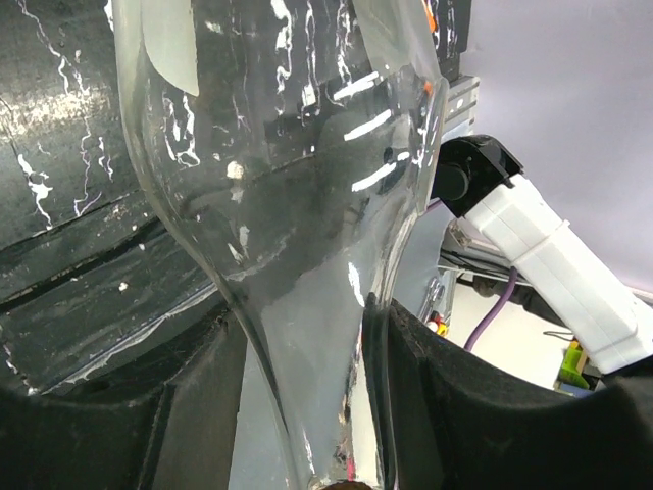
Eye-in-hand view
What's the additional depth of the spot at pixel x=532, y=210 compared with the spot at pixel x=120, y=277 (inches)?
4.4 in.

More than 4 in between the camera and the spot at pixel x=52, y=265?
Yes.

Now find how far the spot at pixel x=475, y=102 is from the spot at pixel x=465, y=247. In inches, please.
10.1 in.

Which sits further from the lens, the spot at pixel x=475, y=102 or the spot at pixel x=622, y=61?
The spot at pixel x=475, y=102.

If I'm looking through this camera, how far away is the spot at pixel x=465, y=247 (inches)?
32.1 in.

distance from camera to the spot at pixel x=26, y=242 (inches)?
9.7 in.

